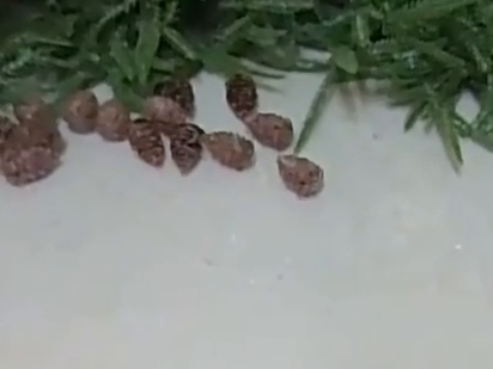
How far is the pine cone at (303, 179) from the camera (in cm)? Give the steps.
Endpoints: (279, 175), (324, 175)
True size ~ 3.0 cm
Apparent size = 324 - 279 = 45 px
Focal length ~ 770 px
Depth = focal length * true size / apparent size = 770 * 3.0 / 45 = 51.3 cm
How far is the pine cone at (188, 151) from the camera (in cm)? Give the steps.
Endpoints: (187, 123), (185, 174)
True size ~ 3.5 cm
Apparent size = sqrt((187 - 185)**2 + (174 - 123)**2) = 51 px
Depth = focal length * true size / apparent size = 770 * 3.5 / 51 = 52.8 cm
